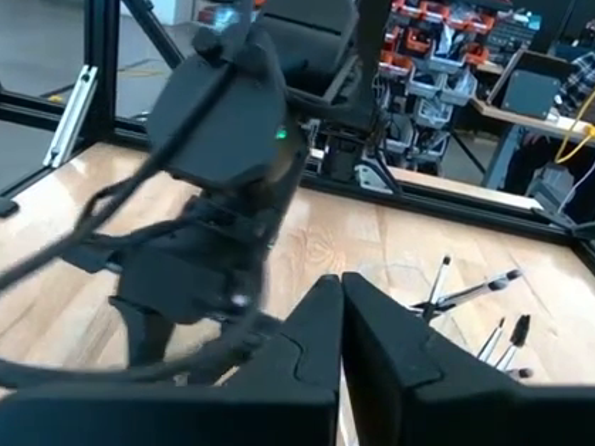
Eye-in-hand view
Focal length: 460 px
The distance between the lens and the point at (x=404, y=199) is 670 millimeters.
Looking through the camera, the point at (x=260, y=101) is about 229 millimeters away.
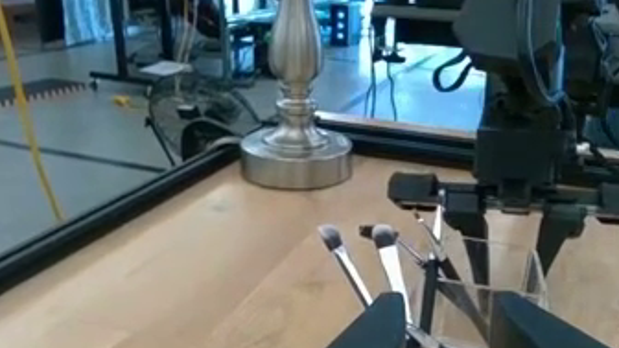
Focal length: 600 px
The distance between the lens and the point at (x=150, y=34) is 4834 millimeters.
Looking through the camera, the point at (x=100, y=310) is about 426 millimeters away.
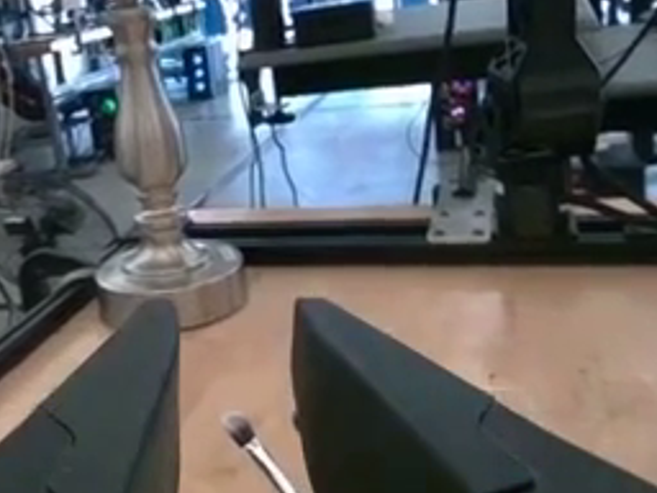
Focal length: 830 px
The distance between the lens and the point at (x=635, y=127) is 1032 millimeters.
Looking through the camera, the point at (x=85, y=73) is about 4425 millimeters away.
